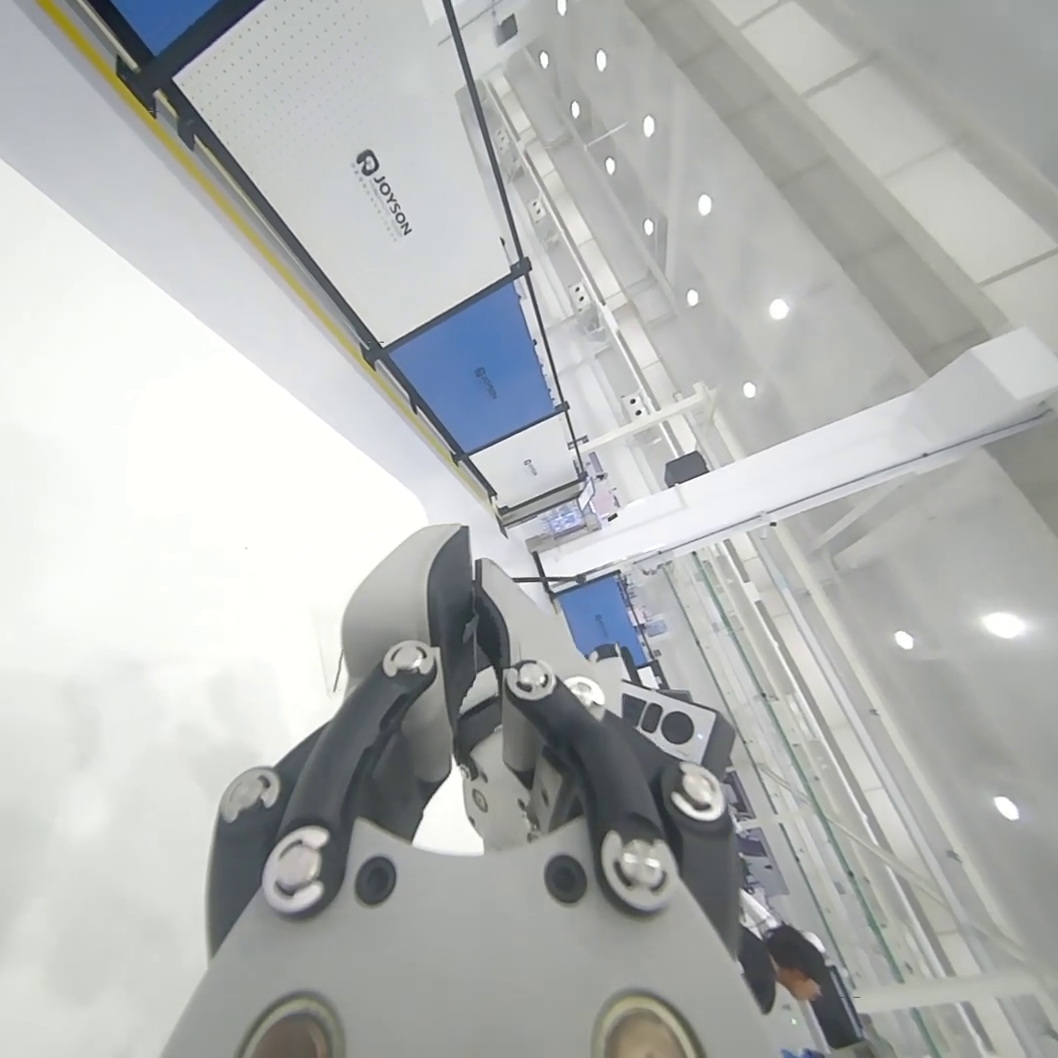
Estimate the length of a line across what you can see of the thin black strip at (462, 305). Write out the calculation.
Real span ~ 81.6 cm
Opposite edges: (383, 356), (529, 263)
Apparent span = sqrt((529 - 383)**2 + (356 - 263)**2) = 173 px
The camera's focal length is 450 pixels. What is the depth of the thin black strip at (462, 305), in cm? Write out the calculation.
Depth = focal length * real span / apparent span = 450 * 81.6 / 173 = 212.3 cm
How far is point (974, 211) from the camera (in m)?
2.225
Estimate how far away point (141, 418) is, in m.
0.294
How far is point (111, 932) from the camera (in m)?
0.185
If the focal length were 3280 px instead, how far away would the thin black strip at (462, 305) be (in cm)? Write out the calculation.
Depth = focal length * real span / apparent span = 3280 * 81.6 / 173 = 1547.1 cm
